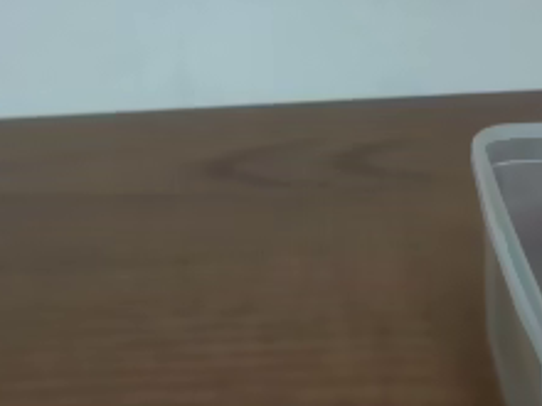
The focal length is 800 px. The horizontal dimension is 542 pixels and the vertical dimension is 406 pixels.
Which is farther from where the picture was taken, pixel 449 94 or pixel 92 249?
pixel 449 94

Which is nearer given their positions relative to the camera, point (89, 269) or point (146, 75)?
point (89, 269)

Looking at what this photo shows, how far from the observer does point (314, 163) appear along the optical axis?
529mm

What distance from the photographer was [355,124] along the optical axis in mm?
573

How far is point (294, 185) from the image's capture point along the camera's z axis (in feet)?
1.654

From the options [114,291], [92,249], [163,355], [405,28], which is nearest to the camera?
[163,355]

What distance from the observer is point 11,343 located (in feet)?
1.298

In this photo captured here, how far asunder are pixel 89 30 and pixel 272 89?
129mm

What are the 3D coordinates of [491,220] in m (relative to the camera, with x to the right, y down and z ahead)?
(0.080, 0.006, 0.283)

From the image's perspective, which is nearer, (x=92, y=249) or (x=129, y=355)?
(x=129, y=355)

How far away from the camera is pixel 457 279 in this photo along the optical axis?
404mm

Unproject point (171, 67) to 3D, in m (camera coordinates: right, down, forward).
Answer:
(-0.067, -0.096, 0.596)

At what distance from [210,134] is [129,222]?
119 millimetres

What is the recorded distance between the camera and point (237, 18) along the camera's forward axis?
1.887 ft

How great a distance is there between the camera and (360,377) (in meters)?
0.350

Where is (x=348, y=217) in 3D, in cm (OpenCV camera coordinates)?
(4.6, 0.9, 46.7)

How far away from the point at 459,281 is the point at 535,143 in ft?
0.336

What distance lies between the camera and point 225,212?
48.1 cm

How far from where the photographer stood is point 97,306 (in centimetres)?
41.4

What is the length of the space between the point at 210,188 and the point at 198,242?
0.200 ft

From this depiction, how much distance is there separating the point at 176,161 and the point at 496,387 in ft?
0.923

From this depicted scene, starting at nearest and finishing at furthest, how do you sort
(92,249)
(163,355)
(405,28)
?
(163,355)
(92,249)
(405,28)

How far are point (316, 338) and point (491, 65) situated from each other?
306mm
